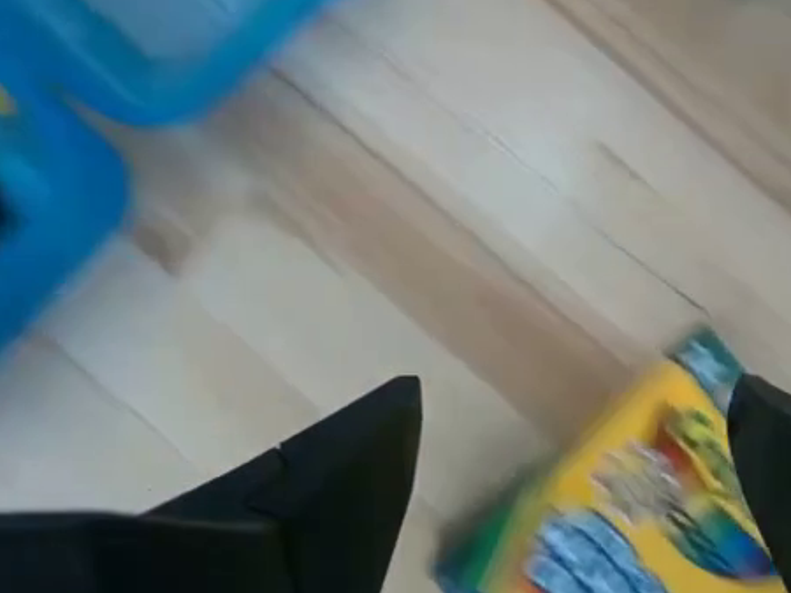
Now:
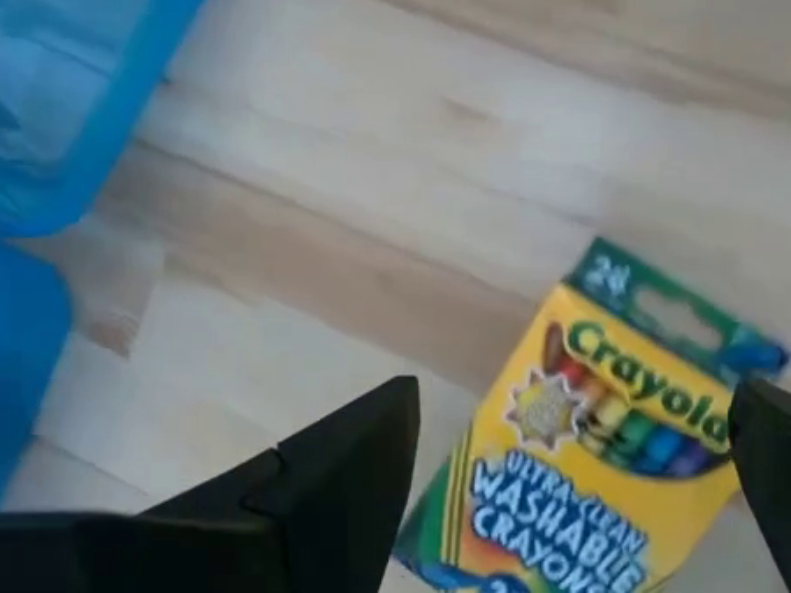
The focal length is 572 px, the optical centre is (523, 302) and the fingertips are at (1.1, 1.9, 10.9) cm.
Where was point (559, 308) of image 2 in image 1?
[676, 391]
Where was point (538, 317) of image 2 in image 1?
[644, 389]
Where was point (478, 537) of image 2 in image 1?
[527, 580]
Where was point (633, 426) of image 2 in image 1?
[713, 523]
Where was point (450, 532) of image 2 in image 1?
[501, 568]
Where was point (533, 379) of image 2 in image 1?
[629, 449]
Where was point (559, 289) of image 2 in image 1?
[675, 368]
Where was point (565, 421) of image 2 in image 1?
[649, 496]
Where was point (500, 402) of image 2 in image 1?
[589, 461]
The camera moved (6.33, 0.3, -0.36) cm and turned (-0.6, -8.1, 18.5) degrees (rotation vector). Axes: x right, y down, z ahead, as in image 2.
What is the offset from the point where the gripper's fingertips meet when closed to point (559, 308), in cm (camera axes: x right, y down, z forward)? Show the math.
Same point in image 1: (676, 391)
Lens distortion: small
Corrected for the turn = (676, 391) rotated by (0.6, 8.1, -18.5) degrees = (786, 320)
Parallax in x = 786 - 559 = 227 px
Pixels from centre = 786 - 523 = 263 px
Depth = (focal length × move right - pixels from centre × move ahead) / parallax = (572 × 6.33 - 263 × (-0.36)) / 227 = (3620.76 - (-94.68)) / 227 = 3715.44 / 227 = 16.4 cm
Right of the camera = (x - centre x) × depth / focal length = (559 - 523) × 16.4 / 572 = 1.0 cm
Down from the camera = (y - centre y) × depth / focal length = (308 - 302) × 16.4 / 572 = 0.2 cm
Offset = (right, down, depth) - fingertips = (1.0, 0.2, 16.4) - (1.1, 1.9, 10.9) = (-0.1, -1.7, 5.5) cm
Between the fingers? no
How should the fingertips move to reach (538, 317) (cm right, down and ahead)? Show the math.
Same point in image 1: (644, 389)
Lens distortion: small
Corrected for the turn = (644, 389) rotated by (0.6, 8.1, -18.5) degrees = (752, 329)
Parallax in x = 752 - 538 = 214 px
Pixels from centre = 752 - 523 = 229 px
Depth = (focal length × move right - pixels from centre × move ahead) / parallax = (572 × 6.33 - 229 × (-0.36)) / 214 = (3620.76 - (-82.44)) / 214 = 3703.2 / 214 = 17.3 cm
Right of the camera = (x - centre x) × depth / focal length = (538 - 523) × 17.3 / 572 = 0.5 cm
Down from the camera = (y - centre y) × depth / focal length = (317 - 302) × 17.3 / 572 = 0.5 cm
Offset = (right, down, depth) - fingertips = (0.5, 0.5, 17.3) - (1.1, 1.9, 10.9) = (-0.6, -1.4, 6.4) cm
Between the fingers? no
